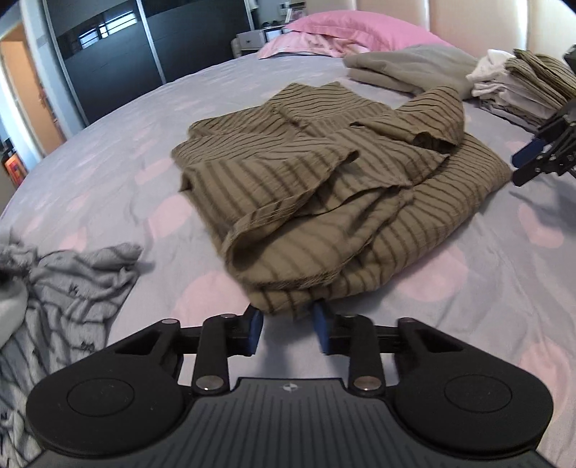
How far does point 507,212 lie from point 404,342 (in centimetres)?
24.2

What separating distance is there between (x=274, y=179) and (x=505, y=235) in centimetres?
22.1

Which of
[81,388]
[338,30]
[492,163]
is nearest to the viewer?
[81,388]

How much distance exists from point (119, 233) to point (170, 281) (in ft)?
0.422

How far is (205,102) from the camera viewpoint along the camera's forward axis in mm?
625

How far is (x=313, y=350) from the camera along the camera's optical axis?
0.166 metres

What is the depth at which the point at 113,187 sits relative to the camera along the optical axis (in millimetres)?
388

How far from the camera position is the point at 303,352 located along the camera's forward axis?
0.166 metres

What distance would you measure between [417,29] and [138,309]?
3.740 feet

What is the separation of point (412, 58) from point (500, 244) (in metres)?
0.519

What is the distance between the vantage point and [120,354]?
0.215 feet

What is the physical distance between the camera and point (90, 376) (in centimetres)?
5.0

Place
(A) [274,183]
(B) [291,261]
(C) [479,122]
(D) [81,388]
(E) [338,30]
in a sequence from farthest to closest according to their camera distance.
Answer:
1. (E) [338,30]
2. (C) [479,122]
3. (A) [274,183]
4. (B) [291,261]
5. (D) [81,388]

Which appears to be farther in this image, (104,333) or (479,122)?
(479,122)

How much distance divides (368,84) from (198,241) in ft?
1.753

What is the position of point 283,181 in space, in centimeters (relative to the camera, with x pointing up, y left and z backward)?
(3.9, 0.3, -17.3)

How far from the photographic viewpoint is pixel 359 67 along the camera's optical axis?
0.526 meters

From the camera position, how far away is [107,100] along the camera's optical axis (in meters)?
1.551

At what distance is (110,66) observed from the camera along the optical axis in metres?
1.396

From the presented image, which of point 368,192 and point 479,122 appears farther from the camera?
point 479,122

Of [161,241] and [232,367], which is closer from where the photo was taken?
[232,367]

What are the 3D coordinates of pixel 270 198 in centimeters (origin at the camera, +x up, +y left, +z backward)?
(2.7, 1.1, -17.1)

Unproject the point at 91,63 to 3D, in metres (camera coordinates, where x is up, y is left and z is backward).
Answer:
(1.357, 1.501, -1.279)
